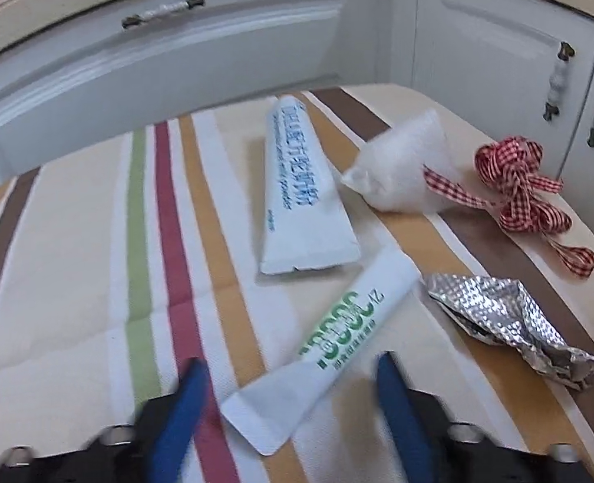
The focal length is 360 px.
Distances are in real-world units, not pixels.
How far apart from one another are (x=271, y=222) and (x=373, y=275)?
5.6 centimetres

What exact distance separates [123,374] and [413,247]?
0.142m

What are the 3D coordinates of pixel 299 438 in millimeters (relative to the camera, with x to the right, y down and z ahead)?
(1, 66, 109)

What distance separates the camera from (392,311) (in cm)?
14.3

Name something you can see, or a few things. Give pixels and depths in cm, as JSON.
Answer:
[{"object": "striped tablecloth", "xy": [19, 291], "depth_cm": 16.4}, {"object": "white pouch", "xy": [396, 172], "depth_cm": 16.7}, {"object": "larger white tube", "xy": [302, 190], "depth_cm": 17.7}, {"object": "red checked ribbon", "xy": [517, 190], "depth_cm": 16.9}]

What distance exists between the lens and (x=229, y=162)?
9.14 inches

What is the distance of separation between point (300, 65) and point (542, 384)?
0.610 meters

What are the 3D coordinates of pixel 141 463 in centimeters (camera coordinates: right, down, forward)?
(-3.5, 4.9, 6.4)

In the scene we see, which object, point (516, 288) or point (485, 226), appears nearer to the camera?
point (516, 288)

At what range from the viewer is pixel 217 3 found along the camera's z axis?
449 mm

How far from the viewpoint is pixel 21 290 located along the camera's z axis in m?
0.165

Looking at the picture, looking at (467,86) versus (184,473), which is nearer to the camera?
(184,473)

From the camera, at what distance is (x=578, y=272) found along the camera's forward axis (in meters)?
0.146

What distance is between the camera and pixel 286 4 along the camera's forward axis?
0.500 meters

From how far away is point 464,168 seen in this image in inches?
8.53

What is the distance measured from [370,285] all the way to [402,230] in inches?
2.06

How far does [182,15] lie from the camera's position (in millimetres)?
438

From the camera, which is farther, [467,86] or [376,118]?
[467,86]
